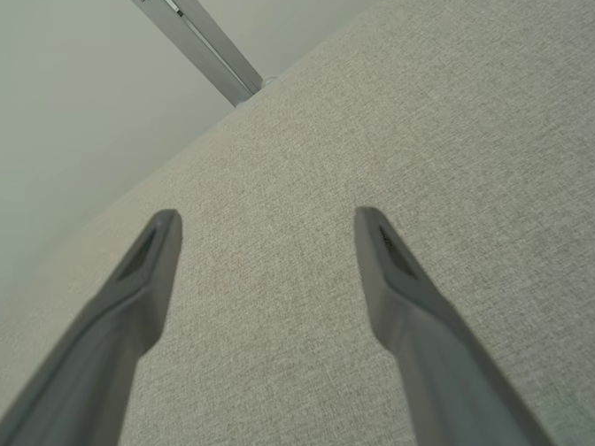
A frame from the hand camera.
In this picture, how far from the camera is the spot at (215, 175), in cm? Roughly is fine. about 35cm
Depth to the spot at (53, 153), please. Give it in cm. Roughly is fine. about 70cm
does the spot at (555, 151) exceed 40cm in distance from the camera no
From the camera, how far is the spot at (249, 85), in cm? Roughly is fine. about 69cm
